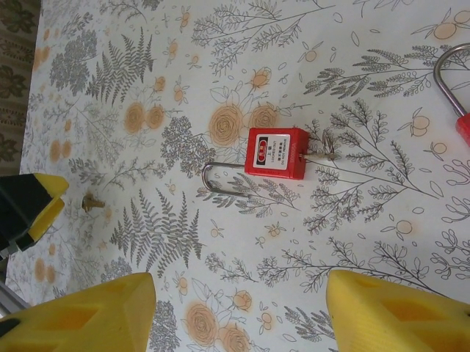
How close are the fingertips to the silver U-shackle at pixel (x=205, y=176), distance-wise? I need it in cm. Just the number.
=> 20.0
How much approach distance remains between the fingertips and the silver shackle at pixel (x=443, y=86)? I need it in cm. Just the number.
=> 11.6
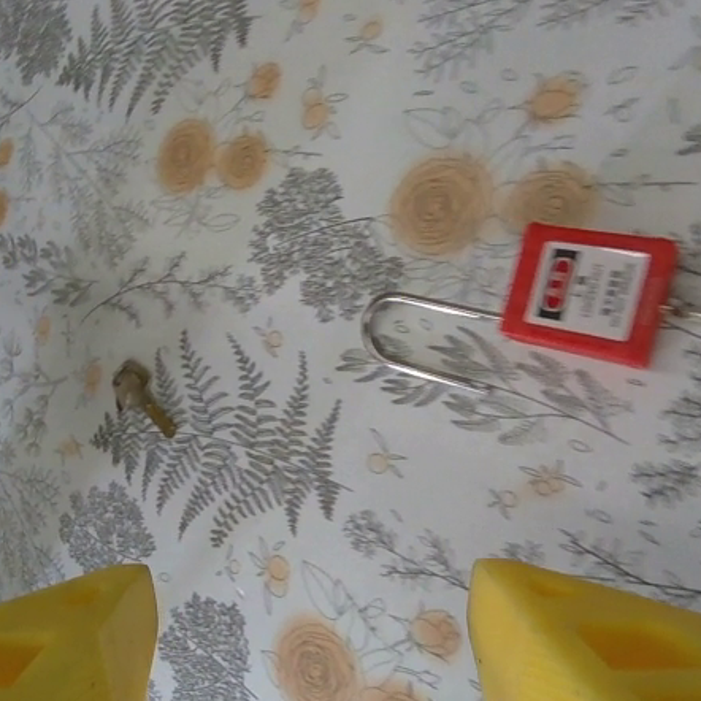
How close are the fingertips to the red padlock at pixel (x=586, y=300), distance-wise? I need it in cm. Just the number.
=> 14.0
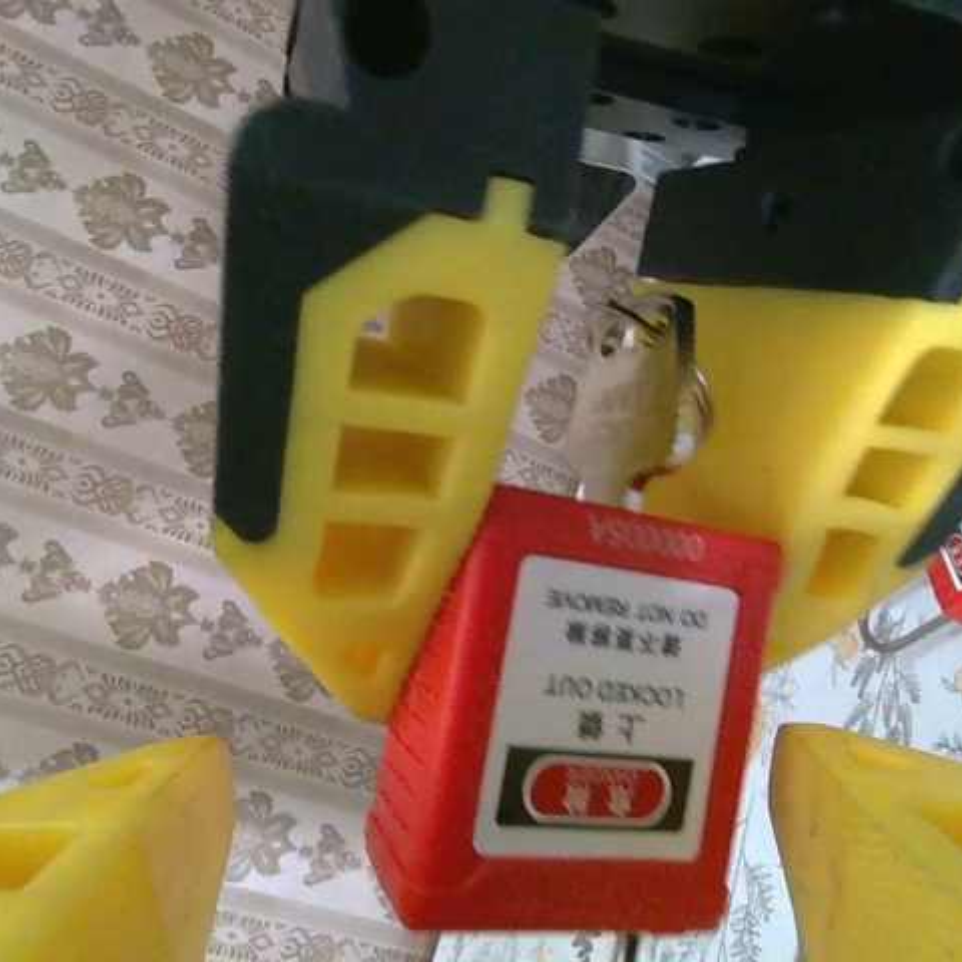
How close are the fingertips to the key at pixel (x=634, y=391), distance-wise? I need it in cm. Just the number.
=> 5.1
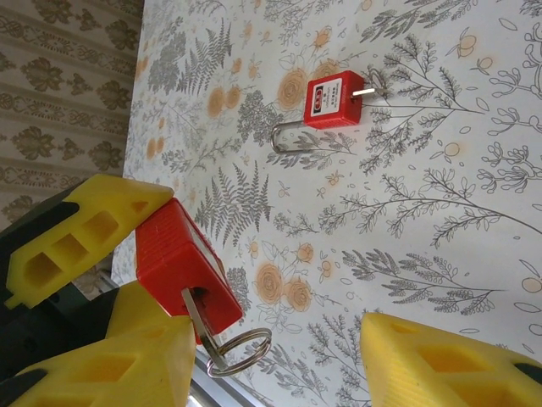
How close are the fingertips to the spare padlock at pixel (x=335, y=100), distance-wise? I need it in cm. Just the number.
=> 21.0
